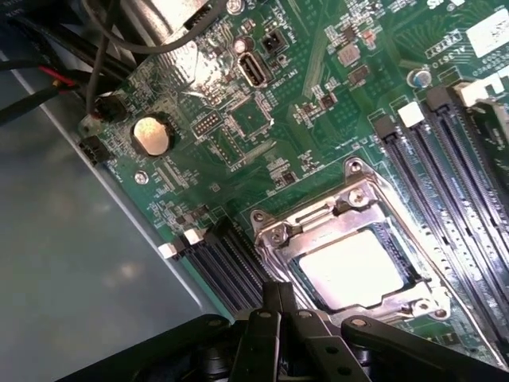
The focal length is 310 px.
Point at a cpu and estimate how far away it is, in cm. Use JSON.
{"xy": [349, 270], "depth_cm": 16.0}
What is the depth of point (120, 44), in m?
0.112
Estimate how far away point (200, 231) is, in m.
0.166
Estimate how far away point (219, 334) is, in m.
0.096
